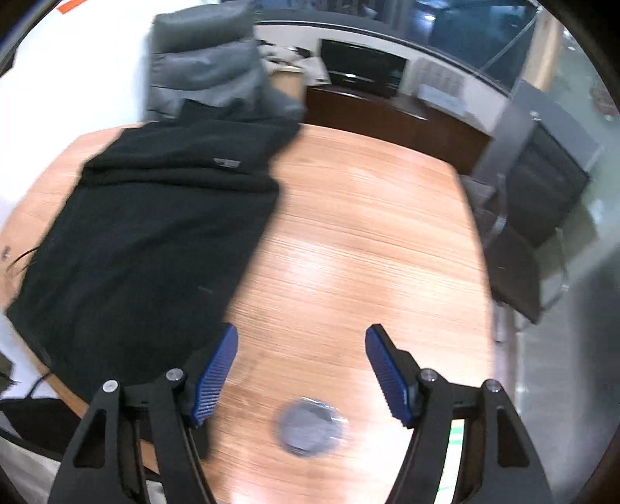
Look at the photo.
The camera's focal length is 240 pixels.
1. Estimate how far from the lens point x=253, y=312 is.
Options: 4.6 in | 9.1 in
9.1 in
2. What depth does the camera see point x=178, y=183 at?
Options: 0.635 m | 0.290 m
0.290 m
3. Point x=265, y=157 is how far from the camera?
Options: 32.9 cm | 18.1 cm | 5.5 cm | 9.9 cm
32.9 cm
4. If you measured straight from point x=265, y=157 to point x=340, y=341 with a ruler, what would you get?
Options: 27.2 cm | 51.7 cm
27.2 cm
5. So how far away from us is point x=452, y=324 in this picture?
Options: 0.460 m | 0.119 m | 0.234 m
0.234 m
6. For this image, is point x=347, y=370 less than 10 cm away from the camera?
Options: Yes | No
No
